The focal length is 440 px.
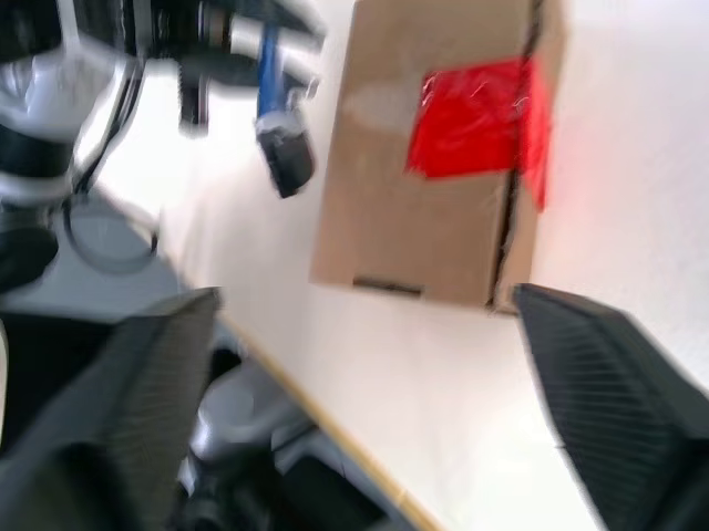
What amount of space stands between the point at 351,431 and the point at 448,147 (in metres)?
0.179

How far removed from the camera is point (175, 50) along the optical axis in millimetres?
189

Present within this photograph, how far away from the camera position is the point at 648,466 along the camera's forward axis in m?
0.060

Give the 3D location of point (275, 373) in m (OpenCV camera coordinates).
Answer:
(-0.054, 0.080, 0.320)

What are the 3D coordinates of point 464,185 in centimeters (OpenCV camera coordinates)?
(4.7, -3.2, 17.9)

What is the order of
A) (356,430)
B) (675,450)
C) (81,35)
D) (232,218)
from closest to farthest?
(675,450) < (81,35) < (356,430) < (232,218)

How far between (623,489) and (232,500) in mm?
396

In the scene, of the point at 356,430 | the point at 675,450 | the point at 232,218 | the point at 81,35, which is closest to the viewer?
the point at 675,450

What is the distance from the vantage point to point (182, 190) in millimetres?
426

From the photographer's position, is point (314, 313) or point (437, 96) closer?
point (437, 96)

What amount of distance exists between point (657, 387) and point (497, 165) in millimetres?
125

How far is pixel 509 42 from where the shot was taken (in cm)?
17.4

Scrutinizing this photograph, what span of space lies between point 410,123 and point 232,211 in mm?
223

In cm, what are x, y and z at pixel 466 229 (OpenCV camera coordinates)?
(4.7, -1.4, 17.7)

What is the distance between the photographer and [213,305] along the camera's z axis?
103 millimetres

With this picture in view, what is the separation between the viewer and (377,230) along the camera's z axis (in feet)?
0.658

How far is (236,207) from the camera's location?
37.3 centimetres

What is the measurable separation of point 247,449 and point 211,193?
0.253 metres

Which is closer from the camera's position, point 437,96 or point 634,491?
point 634,491

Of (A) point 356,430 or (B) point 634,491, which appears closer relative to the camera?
(B) point 634,491

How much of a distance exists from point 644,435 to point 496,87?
149 millimetres

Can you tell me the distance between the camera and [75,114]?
0.278 meters

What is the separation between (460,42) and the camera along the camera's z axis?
187 mm
